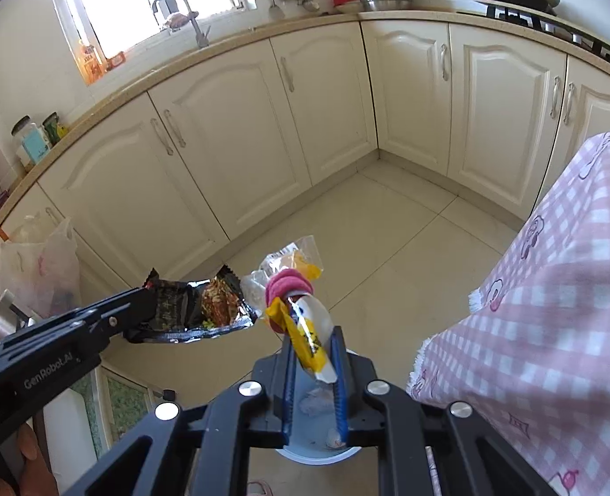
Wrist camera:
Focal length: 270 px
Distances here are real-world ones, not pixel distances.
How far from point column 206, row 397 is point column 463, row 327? 82.0 centimetres
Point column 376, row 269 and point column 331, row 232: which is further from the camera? point column 331, row 232
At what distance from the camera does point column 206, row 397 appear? 75.2 centimetres
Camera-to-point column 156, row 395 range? 72.3 centimetres
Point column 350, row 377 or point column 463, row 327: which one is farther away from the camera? point column 463, row 327
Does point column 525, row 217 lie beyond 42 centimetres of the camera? yes
